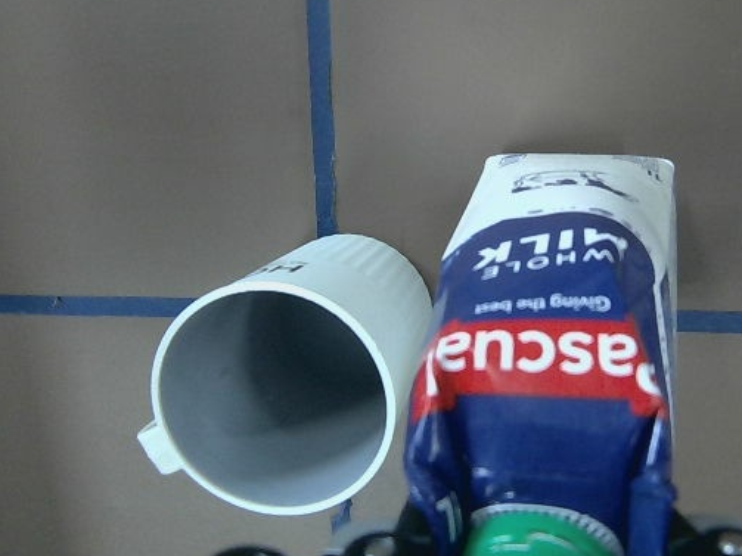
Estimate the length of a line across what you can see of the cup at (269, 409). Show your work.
Actual size ≈ 11.1 cm
Endpoints: (238, 504), (328, 236)
Size in pixels = sqrt((328 - 238)^2 + (504 - 236)^2) = 283 px
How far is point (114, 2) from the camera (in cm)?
30.3
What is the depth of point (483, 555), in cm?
12.1
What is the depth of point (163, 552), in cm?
36.0
